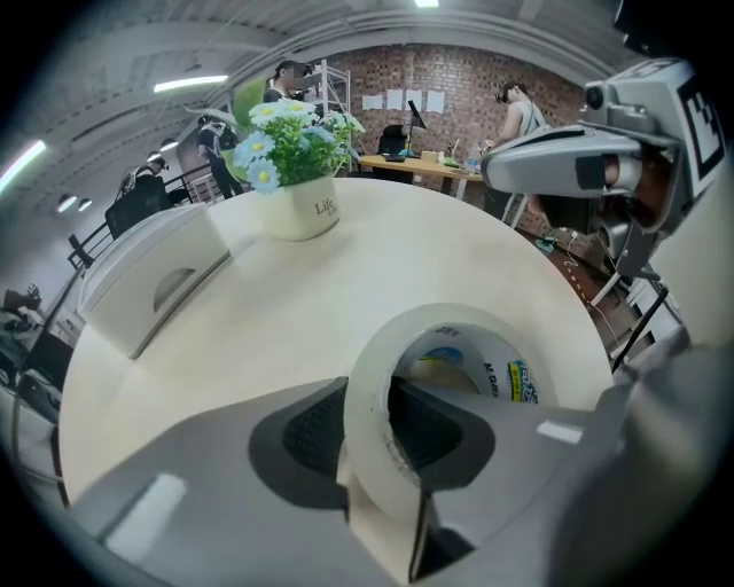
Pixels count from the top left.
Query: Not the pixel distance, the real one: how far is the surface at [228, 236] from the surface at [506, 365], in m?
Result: About 0.403 m apart.
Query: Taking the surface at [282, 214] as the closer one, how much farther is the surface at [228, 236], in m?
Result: 0.050 m behind.
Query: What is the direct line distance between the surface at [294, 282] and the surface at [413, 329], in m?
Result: Straight line: 0.135 m.
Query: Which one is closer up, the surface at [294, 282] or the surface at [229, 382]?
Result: It looks like the surface at [229, 382] is nearer.
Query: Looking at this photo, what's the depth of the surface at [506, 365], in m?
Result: 0.092 m.
